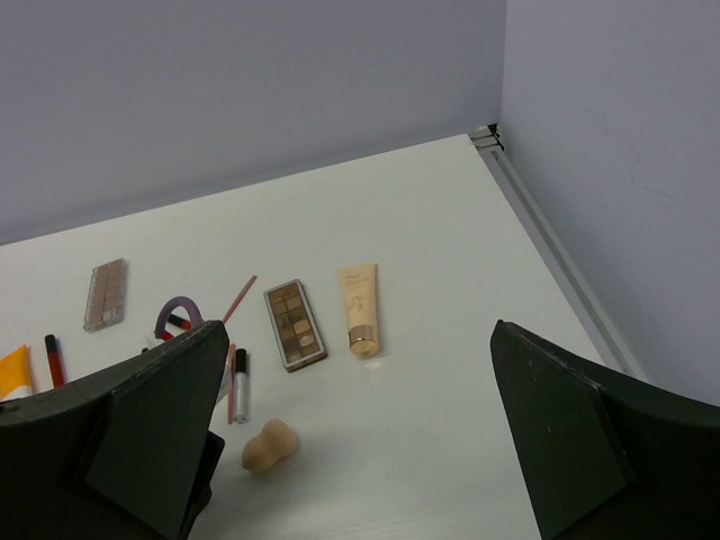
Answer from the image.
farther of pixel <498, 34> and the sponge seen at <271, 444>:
Pixel <498, 34>
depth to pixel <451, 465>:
412 mm
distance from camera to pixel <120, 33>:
608 mm
